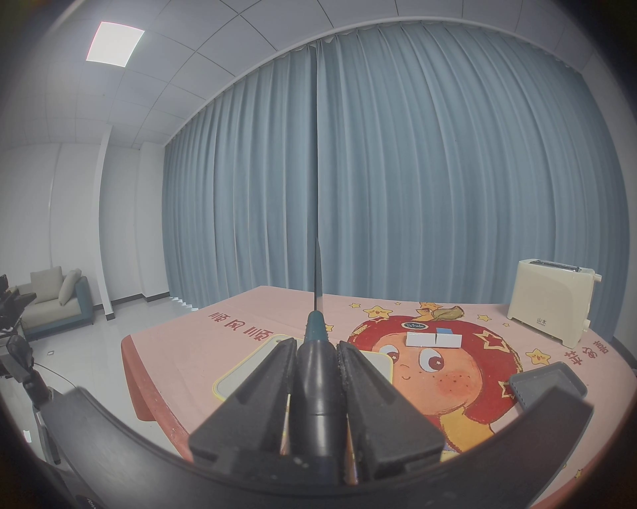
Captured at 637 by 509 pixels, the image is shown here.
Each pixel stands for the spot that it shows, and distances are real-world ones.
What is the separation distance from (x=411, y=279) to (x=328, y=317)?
0.711 meters

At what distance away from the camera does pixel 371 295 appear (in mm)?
1073

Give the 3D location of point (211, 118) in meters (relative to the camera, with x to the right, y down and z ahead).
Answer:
(-1.333, -1.700, 1.577)

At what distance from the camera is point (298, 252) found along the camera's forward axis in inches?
47.99

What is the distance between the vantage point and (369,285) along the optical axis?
108.2 cm

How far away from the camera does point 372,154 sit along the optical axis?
95.2cm

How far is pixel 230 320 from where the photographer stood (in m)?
0.432

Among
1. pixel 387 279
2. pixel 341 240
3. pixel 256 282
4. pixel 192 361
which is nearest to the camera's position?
pixel 192 361

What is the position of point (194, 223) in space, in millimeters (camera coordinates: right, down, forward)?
(-1507, -378, 1812)

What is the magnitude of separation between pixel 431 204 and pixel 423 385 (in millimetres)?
937

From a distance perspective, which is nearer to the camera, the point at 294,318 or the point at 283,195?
the point at 294,318

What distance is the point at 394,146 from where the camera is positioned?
0.882 meters

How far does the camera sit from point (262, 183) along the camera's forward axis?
4.267 feet

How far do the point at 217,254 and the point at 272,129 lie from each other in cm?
132.6

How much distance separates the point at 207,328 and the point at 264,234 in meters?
1.092

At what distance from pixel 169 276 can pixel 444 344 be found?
3550 mm

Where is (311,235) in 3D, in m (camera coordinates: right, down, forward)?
(-0.048, -0.130, 1.155)

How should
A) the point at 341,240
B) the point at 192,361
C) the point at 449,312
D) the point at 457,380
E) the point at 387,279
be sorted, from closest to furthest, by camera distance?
1. the point at 457,380
2. the point at 192,361
3. the point at 449,312
4. the point at 387,279
5. the point at 341,240

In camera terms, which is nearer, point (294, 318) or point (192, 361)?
point (192, 361)

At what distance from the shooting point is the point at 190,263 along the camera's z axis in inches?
77.06

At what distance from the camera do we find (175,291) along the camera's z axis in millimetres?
2335

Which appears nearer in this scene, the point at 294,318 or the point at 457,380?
the point at 457,380

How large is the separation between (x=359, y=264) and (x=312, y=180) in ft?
2.109
